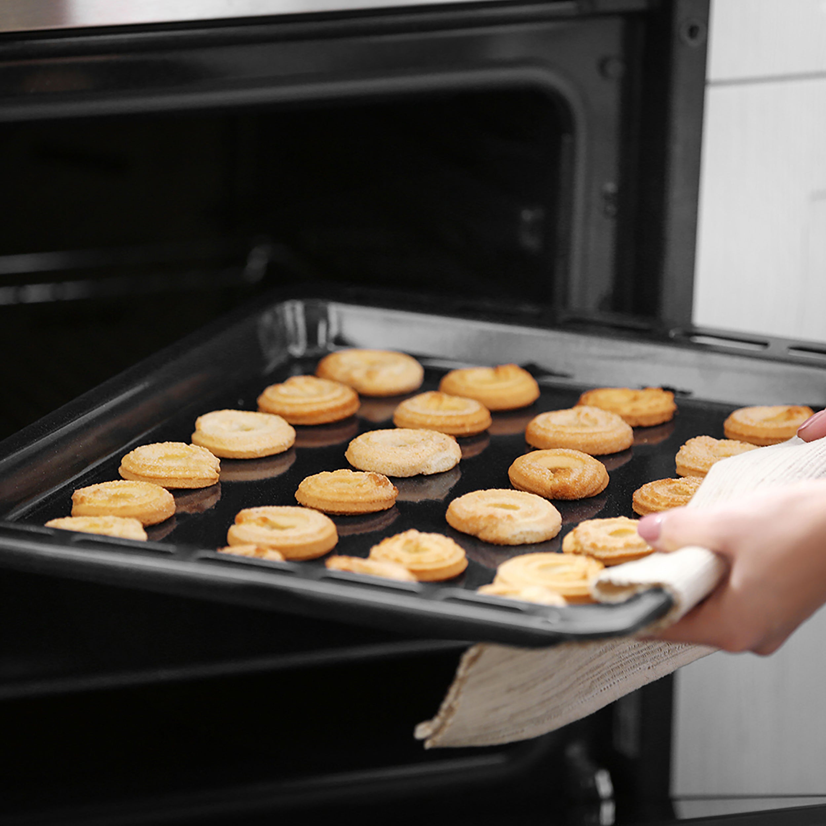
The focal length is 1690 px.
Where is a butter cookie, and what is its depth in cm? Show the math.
Position in the image: (505, 516)
Edges: (447, 511), (562, 522)
Apparent span = √((562 - 447)² + (522 - 511)²) = 116 px
Actual span ≈ 6.2 cm
Depth = focal length · actual span / apparent span = 1690 · 6.2 / 116 = 90.3 cm
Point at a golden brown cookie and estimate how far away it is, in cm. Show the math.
Position in the image: (404, 452)
Edges: (346, 452), (461, 453)
Apparent span = √((461 - 346)² + (453 - 452)²) = 115 px
Actual span ≈ 6.7 cm
Depth = focal length · actual span / apparent span = 1690 · 6.7 / 115 = 98.5 cm
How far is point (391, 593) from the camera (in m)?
0.764
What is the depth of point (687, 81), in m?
1.123
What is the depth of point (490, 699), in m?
0.779
